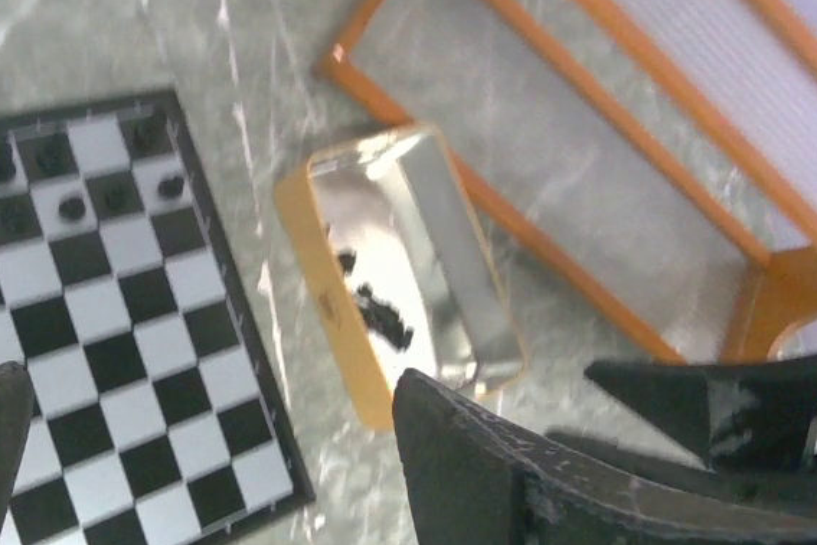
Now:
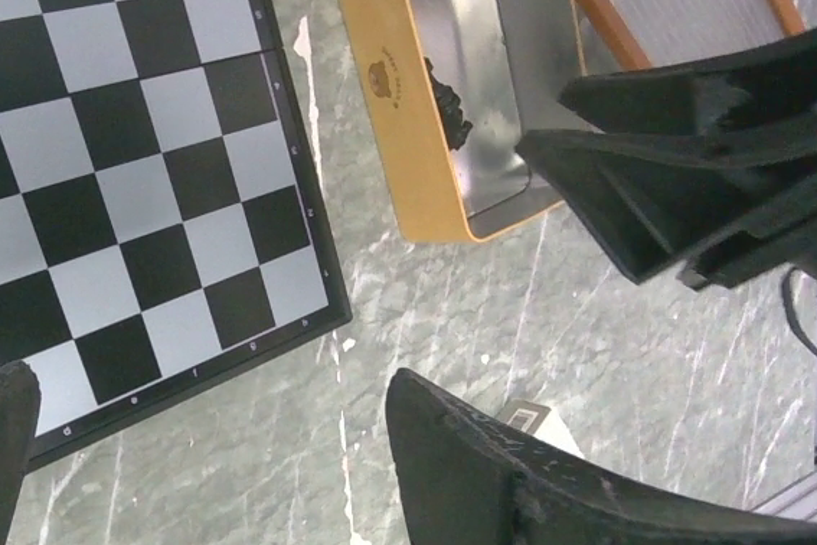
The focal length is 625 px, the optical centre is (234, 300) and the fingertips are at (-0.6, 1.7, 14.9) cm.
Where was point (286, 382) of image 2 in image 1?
out of view
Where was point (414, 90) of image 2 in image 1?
[347, 314]
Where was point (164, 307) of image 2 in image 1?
[154, 501]
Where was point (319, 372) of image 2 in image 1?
out of view
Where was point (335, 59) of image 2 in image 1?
[292, 291]
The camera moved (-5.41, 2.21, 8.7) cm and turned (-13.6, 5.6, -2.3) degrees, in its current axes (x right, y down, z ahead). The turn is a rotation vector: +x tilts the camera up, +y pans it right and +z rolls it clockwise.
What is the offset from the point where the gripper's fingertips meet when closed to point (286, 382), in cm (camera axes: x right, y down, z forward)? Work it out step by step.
In image 1: out of view, so can't triangulate
Estimated depth: about 33.5 cm
Right of the camera = (x - centre x) * depth / focal length = (286 - 234) * 33.5 / 625 = 2.8 cm
Down from the camera = (y - centre y) * depth / focal length = (382 - 300) * 33.5 / 625 = 4.4 cm
Offset = (right, down, depth) - fingertips = (2.8, 4.4, 33.5) - (-0.6, 1.7, 14.9) = (3.4, 2.7, 18.6) cm
If I closed now, would that point be between the fingertips? no
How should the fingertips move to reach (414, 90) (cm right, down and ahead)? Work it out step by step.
In image 1: (347, 314)
Lens distortion: small
With the camera's turn undone = (347, 314) rotated by (13.6, -5.6, 2.3) degrees = (289, 168)
Shift in x = 289 - 414 = -125 px
Pixels from centre = 289 - 234 = 55 px
Depth = (focal length * move right - pixels from centre * move ahead) / shift = (625 * (-5.41) - 55 * 8.7) / (-125) = (-3381.25 - 478.5) / (-125) = -3859.75 / (-125) = 30.9 cm
Right of the camera = (x - centre x) * depth / focal length = (414 - 234) * 30.9 / 625 = 8.9 cm
Down from the camera = (y - centre y) * depth / focal length = (90 - 300) * 30.9 / 625 = -10.4 cm
Offset = (right, down, depth) - fingertips = (8.9, -10.4, 30.9) - (-0.6, 1.7, 14.9) = (9.5, -12.1, 16.0) cm
If I closed now, would that point be between the fingertips? no
